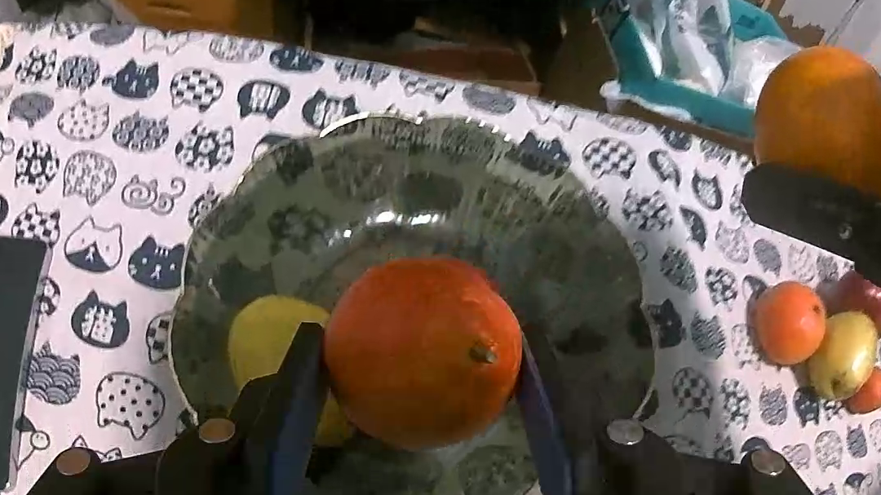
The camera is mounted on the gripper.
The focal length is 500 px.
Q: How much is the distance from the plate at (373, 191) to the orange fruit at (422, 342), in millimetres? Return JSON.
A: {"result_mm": 235}
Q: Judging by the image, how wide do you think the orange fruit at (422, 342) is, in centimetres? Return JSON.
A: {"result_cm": 4.2}
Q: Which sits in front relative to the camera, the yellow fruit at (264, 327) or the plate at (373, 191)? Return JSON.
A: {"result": "yellow fruit"}
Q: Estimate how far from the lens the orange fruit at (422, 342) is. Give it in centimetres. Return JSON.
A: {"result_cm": 9.5}
